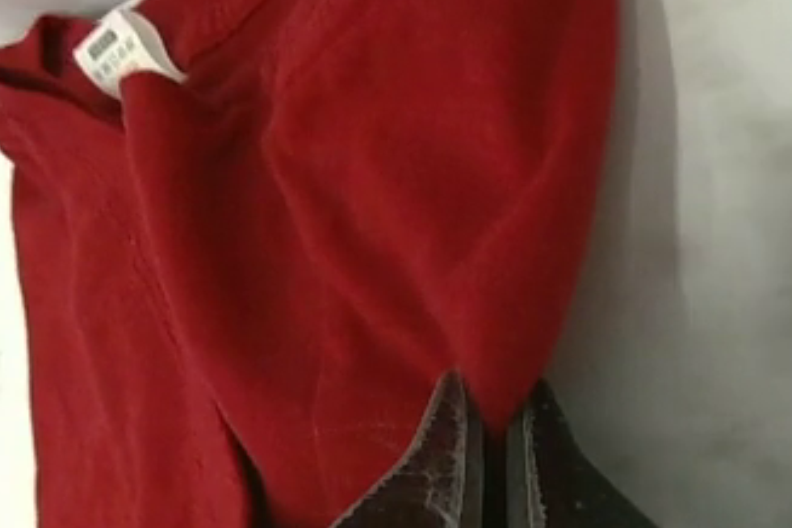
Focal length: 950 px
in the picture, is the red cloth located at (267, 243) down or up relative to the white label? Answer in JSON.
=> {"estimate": "down"}
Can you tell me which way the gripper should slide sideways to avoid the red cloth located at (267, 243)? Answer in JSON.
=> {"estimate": "right"}
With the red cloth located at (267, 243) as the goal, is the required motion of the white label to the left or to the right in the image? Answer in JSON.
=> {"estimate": "right"}
